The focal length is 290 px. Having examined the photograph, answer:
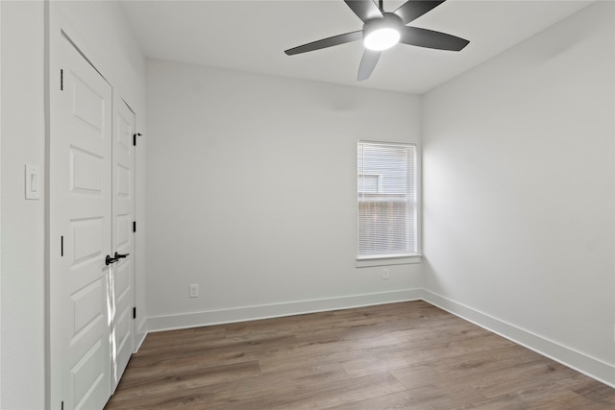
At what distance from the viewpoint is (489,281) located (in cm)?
306

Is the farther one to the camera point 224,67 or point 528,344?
point 224,67

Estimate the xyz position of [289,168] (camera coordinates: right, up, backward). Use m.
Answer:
(-0.21, 0.44, -3.46)

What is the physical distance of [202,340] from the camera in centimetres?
282

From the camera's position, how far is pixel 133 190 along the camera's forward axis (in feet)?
8.29

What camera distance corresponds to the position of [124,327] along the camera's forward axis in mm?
2289

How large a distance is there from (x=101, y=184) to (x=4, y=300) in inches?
38.7

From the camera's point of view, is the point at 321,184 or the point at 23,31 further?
the point at 321,184

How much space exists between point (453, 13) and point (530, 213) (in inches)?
73.8

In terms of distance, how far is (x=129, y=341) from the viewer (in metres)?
2.44

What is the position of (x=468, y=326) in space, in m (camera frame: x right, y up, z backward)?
(1.74, -1.32, -3.10)

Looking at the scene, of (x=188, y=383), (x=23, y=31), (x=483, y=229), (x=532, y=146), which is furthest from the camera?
(x=483, y=229)

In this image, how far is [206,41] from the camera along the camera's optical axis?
2701 millimetres

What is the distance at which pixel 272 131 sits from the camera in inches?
134

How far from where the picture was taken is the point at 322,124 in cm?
360

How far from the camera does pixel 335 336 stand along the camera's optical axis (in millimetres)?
2893

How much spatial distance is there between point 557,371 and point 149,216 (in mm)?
3905

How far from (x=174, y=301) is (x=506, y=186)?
3634 millimetres

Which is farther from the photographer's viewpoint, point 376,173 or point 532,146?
point 376,173

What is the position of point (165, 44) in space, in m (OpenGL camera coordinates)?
(-1.35, 1.53, -2.75)

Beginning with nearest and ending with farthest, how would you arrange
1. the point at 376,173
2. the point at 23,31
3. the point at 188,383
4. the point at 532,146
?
the point at 23,31
the point at 188,383
the point at 532,146
the point at 376,173

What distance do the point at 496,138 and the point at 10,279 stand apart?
12.1 feet

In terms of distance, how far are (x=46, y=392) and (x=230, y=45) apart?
282 cm
